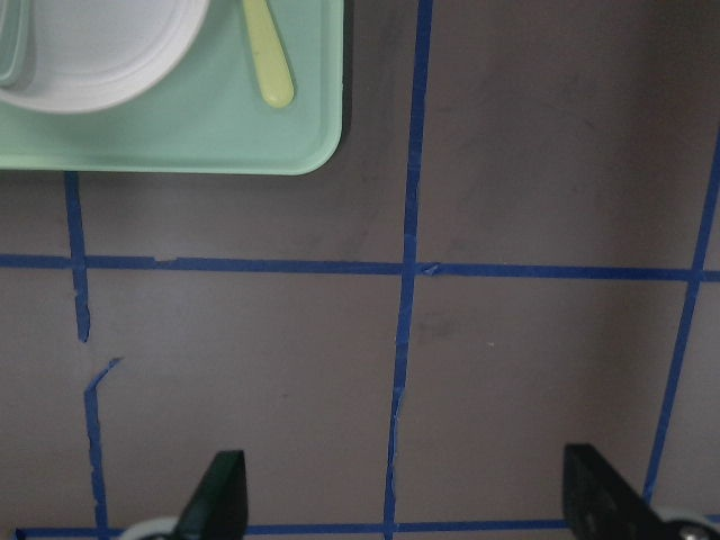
> How far is the plate at 98,53 from where the picture was taken (cm)? Tell me briefly.
Close to 34.5 cm.
> Work out how far left or right the plate at 98,53 is from the claw. Measure in cm. Tell me briefly.
18.9 cm to the left, more or less.
